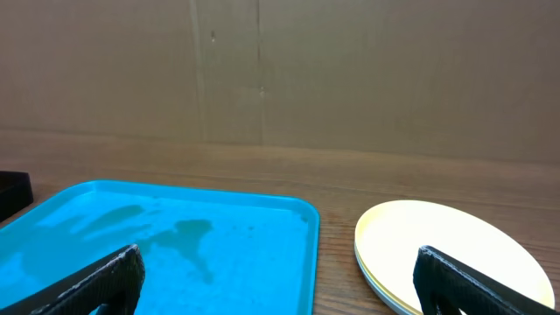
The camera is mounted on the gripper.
Measured against the claw, the tray @ column 228, row 243 lies left.
Looking down the gripper's axis, the fingertips are behind the tray @ column 228, row 243 by 20.9 centimetres.
